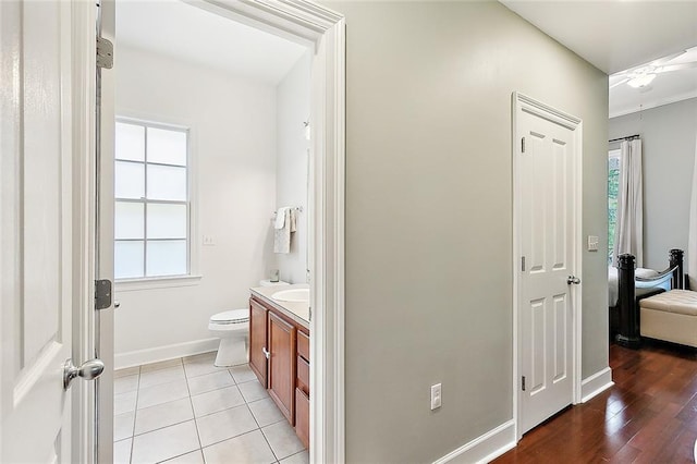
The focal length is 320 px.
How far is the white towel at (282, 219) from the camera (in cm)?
347.7
